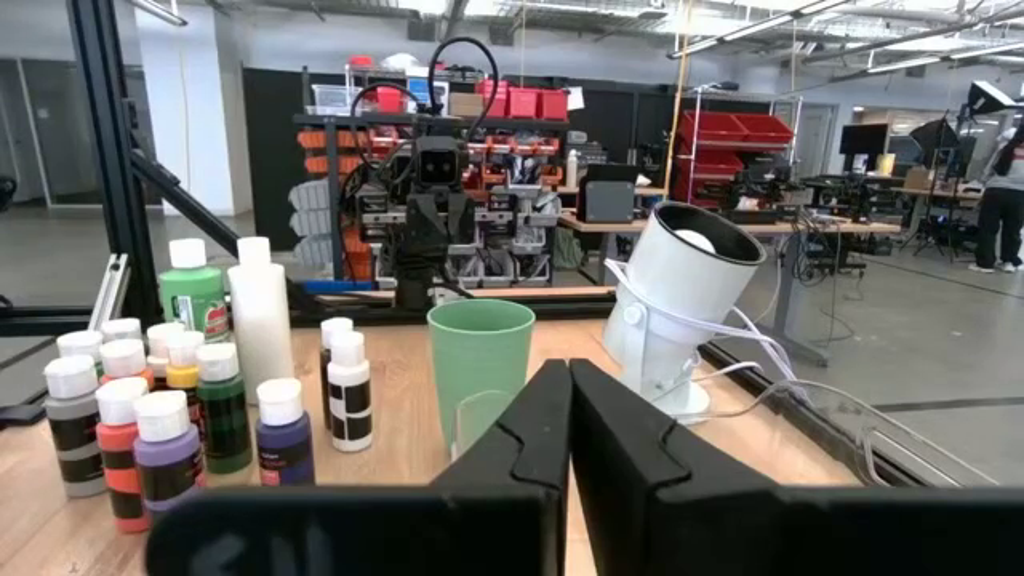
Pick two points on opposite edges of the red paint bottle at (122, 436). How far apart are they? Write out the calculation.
Real size ≈ 10.3 cm
Opposite edges: (122, 378), (123, 531)
Size in the image = sqrt((123 - 122)^2 + (531 - 378)^2) = 153 px
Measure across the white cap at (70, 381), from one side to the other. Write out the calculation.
Real size ≈ 2.8 cm
Opposite edges: (66, 358), (74, 397)
Size in the image = sqrt((74 - 66)^2 + (397 - 358)^2) = 40 px
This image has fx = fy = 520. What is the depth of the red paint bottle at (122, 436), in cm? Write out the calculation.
Distance from the camera = focal length * real size / size in the image = 520 * 10.3 / 153 = 35.0 cm
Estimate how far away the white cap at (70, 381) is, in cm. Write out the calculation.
Distance from the camera = focal length * real size / size in the image = 520 * 2.8 / 40 = 36.4 cm
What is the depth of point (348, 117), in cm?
233.4
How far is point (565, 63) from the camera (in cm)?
466.8
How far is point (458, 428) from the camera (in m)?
0.41
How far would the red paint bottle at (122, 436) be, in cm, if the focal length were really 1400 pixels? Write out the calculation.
Distance from the camera = focal length * real size / size in the image = 1400 * 10.3 / 153 = 94.2 cm
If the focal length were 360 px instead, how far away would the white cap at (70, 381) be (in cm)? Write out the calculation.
Distance from the camera = focal length * real size / size in the image = 360 * 2.8 / 40 = 25.2 cm
